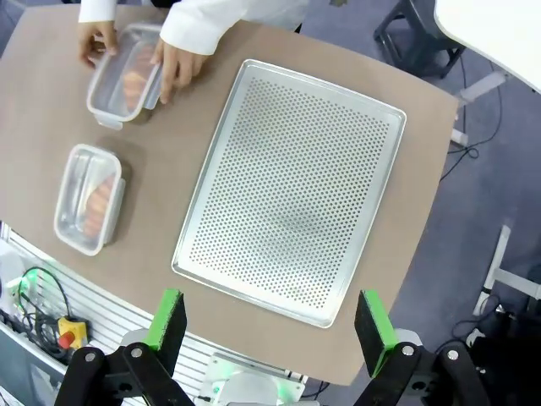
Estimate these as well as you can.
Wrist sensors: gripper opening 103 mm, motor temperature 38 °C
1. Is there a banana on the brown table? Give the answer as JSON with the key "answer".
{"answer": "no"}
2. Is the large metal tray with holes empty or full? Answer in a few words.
It is empty.
3. Tell me how far into the scene point column 145, row 162 sits, measured from the camera. [m] Leave out the unit.
0.540
4. Tell me the distance between the camera and the perforated metal tray @ column 292, row 190. [m] Leave out the unit.
0.519
5. How far does point column 459, row 223 lie from the point of view of this shot? [m] Leave out the unit.
1.344
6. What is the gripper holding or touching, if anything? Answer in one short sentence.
The gripper is not holding anything.
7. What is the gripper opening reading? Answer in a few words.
103 mm
